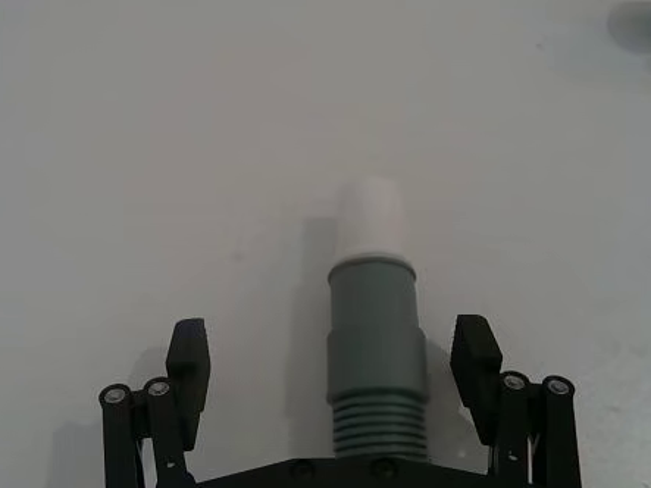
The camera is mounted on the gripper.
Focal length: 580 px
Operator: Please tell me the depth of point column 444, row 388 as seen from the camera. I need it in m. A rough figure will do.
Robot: 0.16
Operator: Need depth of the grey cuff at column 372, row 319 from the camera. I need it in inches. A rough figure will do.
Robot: 6
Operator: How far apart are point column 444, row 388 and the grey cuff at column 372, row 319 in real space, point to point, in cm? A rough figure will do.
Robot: 3
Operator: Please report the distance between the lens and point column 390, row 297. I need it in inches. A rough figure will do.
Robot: 6
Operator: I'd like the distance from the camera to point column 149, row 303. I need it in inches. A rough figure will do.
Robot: 7
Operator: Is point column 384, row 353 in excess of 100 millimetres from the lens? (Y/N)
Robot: Y
